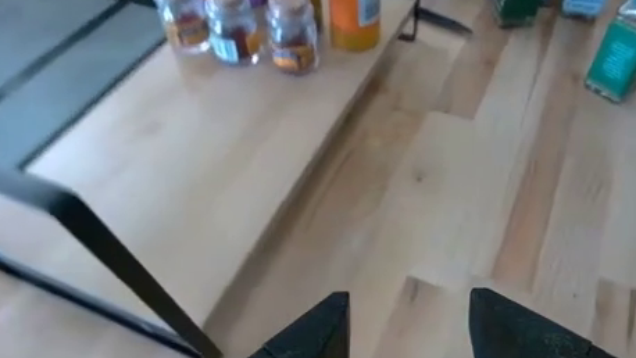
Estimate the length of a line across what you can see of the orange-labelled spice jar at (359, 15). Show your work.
Real span ≈ 4.3 cm
Edge pixels: (331, 15), (379, 15)
Apparent span = 379 − 331 = 48 px
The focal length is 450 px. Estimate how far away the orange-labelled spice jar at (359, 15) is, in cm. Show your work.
Distance = focal length × real span ÷ apparent span = 450 × 4.3 ÷ 48 = 40.3 cm
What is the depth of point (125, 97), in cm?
37.9
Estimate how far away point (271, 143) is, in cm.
34.9
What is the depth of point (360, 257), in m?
0.34
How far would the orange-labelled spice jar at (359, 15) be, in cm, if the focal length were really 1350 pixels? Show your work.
Distance = focal length × real span ÷ apparent span = 1350 × 4.3 ÷ 48 = 120.9 cm
